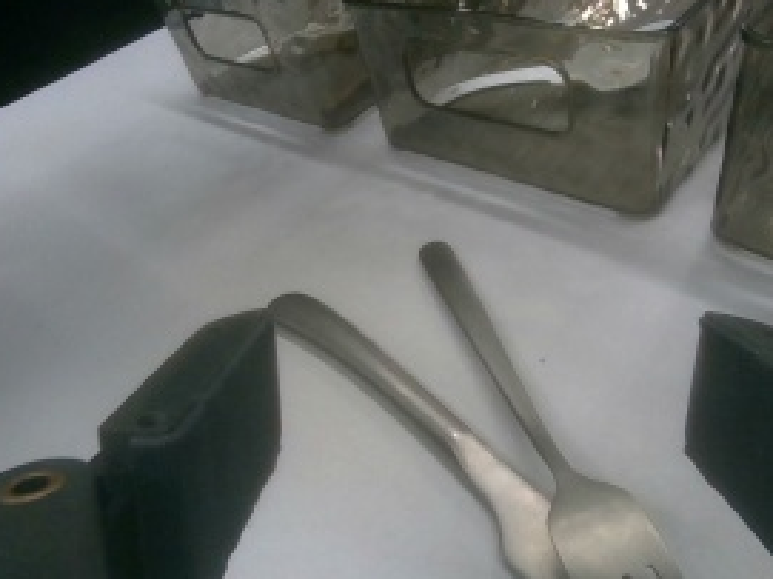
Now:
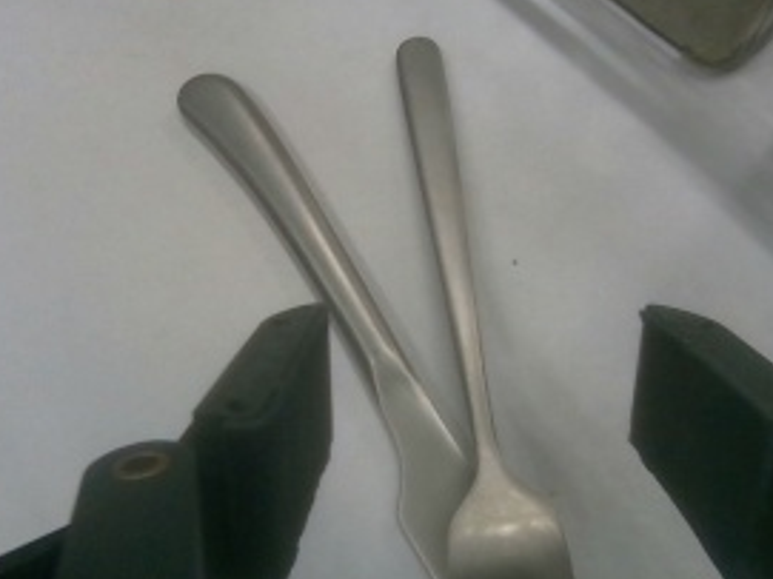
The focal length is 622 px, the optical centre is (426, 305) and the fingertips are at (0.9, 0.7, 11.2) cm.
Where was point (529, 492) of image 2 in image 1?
[610, 488]
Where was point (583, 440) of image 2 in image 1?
[638, 465]
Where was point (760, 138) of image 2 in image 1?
[690, 246]
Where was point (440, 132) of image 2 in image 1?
[462, 291]
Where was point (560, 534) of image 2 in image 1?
[649, 519]
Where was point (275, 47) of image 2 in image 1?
[330, 270]
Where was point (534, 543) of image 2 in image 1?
[629, 527]
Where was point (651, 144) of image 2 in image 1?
[616, 266]
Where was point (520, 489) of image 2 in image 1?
[601, 487]
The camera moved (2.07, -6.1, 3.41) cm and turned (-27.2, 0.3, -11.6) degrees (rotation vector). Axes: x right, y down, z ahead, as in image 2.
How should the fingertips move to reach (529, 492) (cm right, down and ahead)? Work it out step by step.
Match in image 1: (610, 488)
Lens distortion: small
With the camera's turn undone = (610, 488) rotated by (27.2, -0.3, 11.6) degrees = (590, 220)
Shift in y = 220 - 492 = -272 px
Pixels from centre = 220 - 305 = -85 px
Depth = (focal length * move down - pixels from centre * move ahead) / shift = (622 * (-6.1) - (-85) * 3.41) / (-272) = (-3794.2 - (-289.85)) / (-272) = -3504.35 / (-272) = 12.9 cm
Right of the camera = (x - centre x) * depth / focal length = (529 - 426) * 12.9 / 622 = 2.1 cm
Down from the camera = (y - centre y) * depth / focal length = (492 - 305) * 12.9 / 622 = 3.9 cm
From the fingertips = (right, down, depth) - fingertips = (2.1, 3.9, 12.9) - (0.9, 0.7, 11.2) = (1.2, 3.2, 1.7) cm
Would closing now pinch that exact spot? no
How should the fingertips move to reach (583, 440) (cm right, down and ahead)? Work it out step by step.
Match in image 1: (638, 465)
Lens distortion: small
With the camera's turn undone = (638, 465) rotated by (27.2, -0.3, 11.6) degrees = (624, 205)
Shift in y = 205 - 440 = -235 px
Pixels from centre = 205 - 305 = -100 px
Depth = (focal length * move down - pixels from centre * move ahead) / shift = (622 * (-6.1) - (-100) * 3.41) / (-235) = (-3794.2 - (-341)) / (-235) = -3453.2 / (-235) = 14.7 cm
Right of the camera = (x - centre x) * depth / focal length = (583 - 426) * 14.7 / 622 = 3.7 cm
Down from the camera = (y - centre y) * depth / focal length = (440 - 305) * 14.7 / 622 = 3.2 cm
From the fingertips = (right, down, depth) - fingertips = (3.7, 3.2, 14.7) - (0.9, 0.7, 11.2) = (2.8, 2.5, 3.5) cm
Would closing now pinch that exact spot? no
